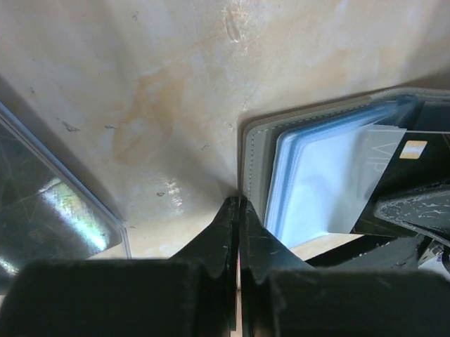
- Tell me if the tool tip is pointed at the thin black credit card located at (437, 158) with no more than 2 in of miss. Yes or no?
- No
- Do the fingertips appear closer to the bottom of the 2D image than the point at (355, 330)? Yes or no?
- No.
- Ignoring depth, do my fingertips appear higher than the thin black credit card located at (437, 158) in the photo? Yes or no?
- No.
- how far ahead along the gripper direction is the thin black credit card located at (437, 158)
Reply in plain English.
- In the gripper's forward direction, the gap from the tips to the thin black credit card located at (437, 158) measures 17 mm.
